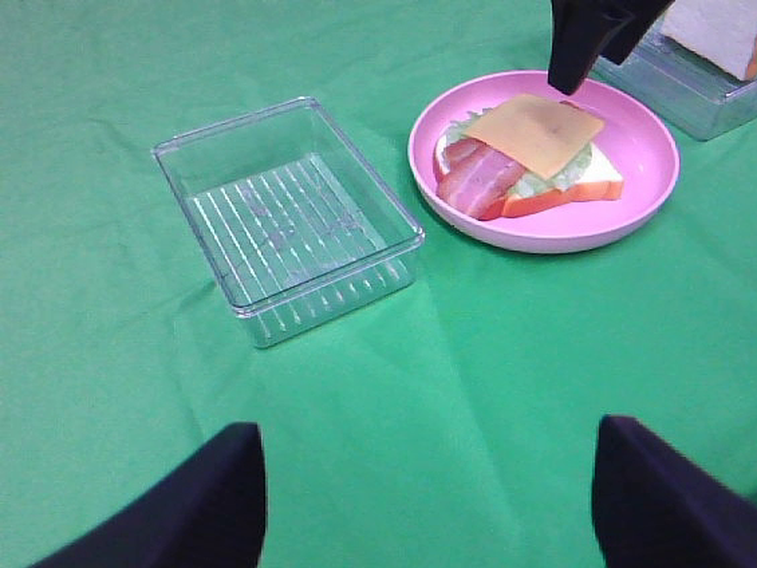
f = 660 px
**Question:** How far must the arm move sideways so the gripper is aligned with the sandwich at pixel 525,157, in millimetres?
**Answer:** 82 to the right

**Question:** From the fingertips, how far forward (along the gripper axis) is the sandwich at pixel 525,157, in millimetres?
**Answer:** 409

